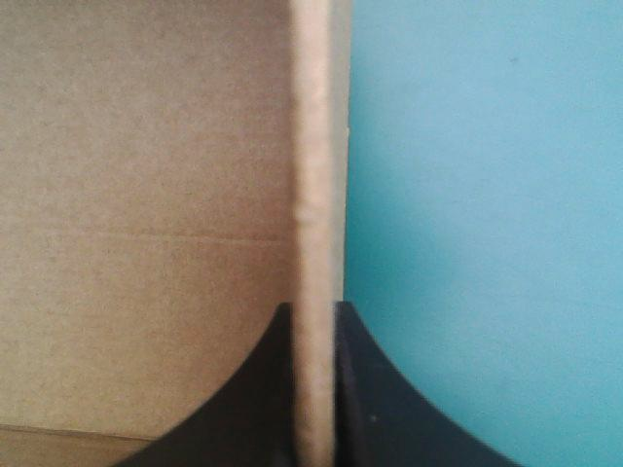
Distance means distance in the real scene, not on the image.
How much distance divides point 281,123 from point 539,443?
19.6 cm

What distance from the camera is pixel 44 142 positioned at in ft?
0.528

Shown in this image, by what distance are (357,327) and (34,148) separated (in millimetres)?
126

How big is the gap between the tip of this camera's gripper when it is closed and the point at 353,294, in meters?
0.115

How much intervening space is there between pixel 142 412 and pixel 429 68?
0.609 ft

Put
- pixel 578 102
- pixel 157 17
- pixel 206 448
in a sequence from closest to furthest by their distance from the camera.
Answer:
1. pixel 206 448
2. pixel 157 17
3. pixel 578 102

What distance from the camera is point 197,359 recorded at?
171mm

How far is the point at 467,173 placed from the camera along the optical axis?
22.4 cm

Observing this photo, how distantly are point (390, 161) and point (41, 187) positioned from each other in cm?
14.5

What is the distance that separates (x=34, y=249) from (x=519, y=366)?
0.212m

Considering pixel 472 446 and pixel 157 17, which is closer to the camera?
pixel 472 446

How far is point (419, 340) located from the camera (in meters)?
0.234

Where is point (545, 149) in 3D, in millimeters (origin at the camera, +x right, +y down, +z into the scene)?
(106, -28, 219)

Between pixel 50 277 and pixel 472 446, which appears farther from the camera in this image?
pixel 50 277

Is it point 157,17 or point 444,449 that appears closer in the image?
point 444,449

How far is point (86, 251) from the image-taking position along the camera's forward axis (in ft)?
0.543

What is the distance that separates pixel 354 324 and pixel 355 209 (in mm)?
128

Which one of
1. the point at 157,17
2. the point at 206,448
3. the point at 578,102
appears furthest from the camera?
the point at 578,102

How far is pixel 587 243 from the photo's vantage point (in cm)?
22.1

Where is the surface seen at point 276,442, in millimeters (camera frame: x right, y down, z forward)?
(-4, 31, 64)

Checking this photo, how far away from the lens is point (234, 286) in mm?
166

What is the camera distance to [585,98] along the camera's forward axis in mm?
215

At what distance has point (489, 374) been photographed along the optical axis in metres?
0.231

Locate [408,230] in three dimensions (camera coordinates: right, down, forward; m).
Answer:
(0.047, 0.009, 0.230)

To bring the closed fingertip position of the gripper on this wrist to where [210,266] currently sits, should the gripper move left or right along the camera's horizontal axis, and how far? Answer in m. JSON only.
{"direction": "left", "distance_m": 0.036}

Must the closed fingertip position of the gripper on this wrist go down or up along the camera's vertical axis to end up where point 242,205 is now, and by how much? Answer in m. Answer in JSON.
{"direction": "up", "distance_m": 0.034}

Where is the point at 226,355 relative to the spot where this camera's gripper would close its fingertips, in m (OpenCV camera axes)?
(-0.031, 0.019, 0.049)
